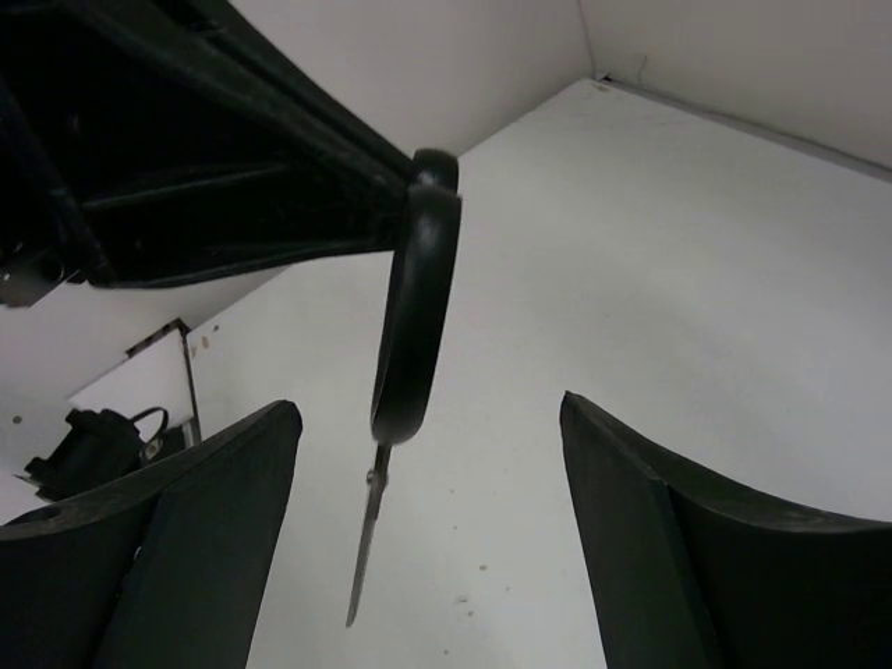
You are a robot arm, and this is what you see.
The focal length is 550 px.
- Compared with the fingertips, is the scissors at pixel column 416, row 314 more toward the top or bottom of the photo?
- Top.
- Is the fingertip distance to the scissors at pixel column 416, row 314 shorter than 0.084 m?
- Yes.
